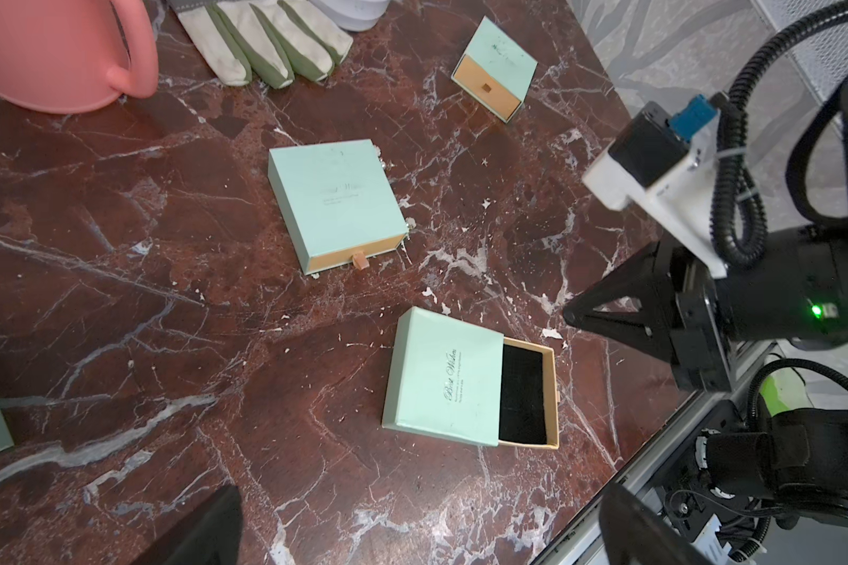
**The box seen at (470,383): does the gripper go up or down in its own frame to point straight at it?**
Down

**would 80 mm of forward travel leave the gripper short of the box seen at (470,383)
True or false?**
True

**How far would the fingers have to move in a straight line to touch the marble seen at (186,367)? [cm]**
~22.7 cm

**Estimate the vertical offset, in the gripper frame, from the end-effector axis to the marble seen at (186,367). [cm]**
Down by 6.5 cm

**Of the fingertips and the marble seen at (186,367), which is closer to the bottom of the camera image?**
The fingertips

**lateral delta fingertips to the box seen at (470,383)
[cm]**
Right by 4.3 cm

